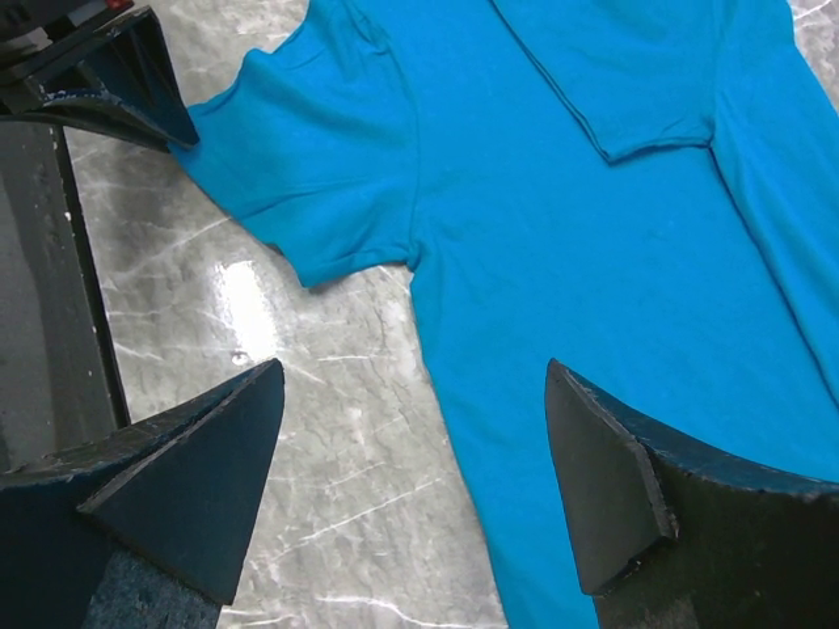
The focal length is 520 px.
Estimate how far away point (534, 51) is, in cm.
36.3
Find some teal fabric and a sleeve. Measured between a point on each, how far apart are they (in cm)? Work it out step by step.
Teal fabric: at (598, 180), depth ≈ 34.9 cm
Sleeve: at (304, 153), depth ≈ 34.6 cm
Gap in the image plane ≈ 19.9 cm
Depth gap = 34.9 - 34.6 = 0.3 cm
Total distance = sqrt(gap in the image plane^2 + depth gap^2) = sqrt(19.9^2 + 0.3^2) = 19.9 cm
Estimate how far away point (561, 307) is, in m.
0.332
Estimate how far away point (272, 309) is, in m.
0.327
